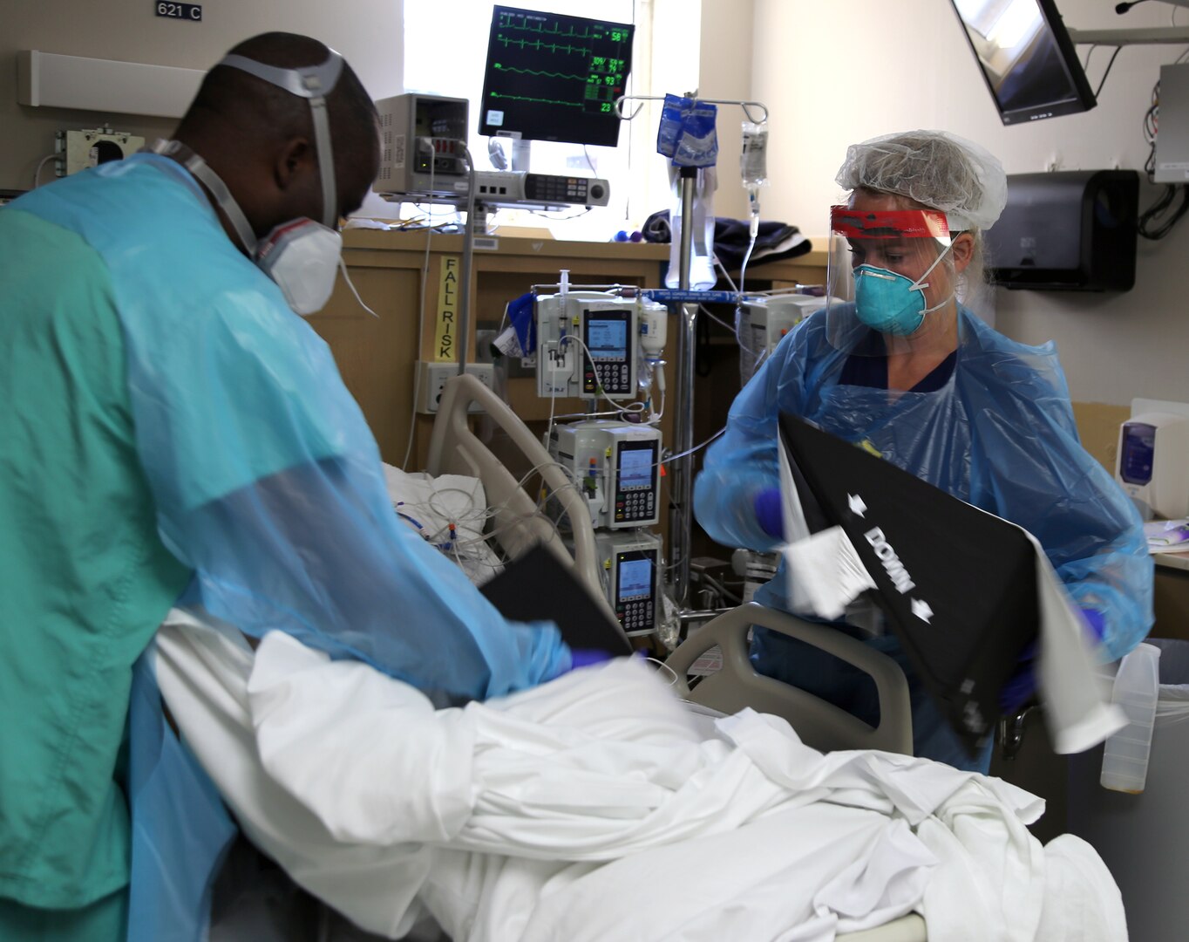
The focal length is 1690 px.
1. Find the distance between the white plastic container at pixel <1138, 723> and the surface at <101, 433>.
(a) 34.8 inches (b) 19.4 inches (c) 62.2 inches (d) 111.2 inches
c
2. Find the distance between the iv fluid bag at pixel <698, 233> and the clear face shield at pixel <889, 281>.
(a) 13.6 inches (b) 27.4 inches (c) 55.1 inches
c
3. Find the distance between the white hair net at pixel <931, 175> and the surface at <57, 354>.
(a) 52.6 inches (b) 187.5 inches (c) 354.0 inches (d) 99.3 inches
a
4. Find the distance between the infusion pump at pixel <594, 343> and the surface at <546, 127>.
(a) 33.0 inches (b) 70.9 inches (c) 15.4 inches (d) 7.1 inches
a
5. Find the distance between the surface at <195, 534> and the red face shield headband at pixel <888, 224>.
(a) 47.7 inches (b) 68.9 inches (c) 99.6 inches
a
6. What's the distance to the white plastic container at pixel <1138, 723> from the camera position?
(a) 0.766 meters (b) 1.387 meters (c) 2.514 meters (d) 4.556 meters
c
